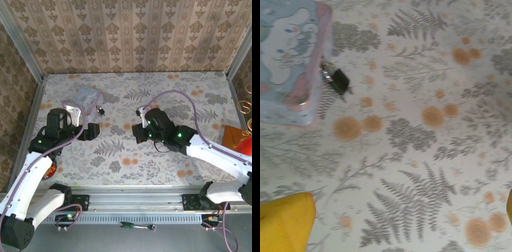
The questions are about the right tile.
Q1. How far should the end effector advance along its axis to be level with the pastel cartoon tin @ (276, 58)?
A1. Roughly 18.8 cm.

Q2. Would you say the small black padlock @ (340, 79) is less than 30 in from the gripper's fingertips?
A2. yes

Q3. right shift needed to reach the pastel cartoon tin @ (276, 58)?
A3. no

